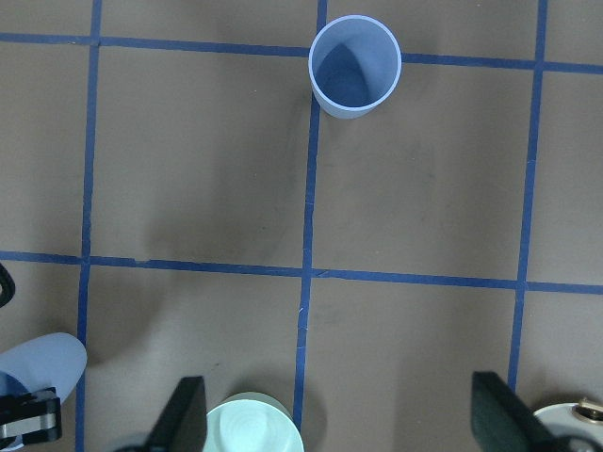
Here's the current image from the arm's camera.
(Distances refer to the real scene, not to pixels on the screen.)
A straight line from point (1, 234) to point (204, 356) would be 264 mm long.
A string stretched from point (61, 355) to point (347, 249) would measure 304 mm.
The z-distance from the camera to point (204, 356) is 487 mm.
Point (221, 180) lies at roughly 475 mm from the camera.
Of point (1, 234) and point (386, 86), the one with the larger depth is point (1, 234).
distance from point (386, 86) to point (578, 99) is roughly 233 mm
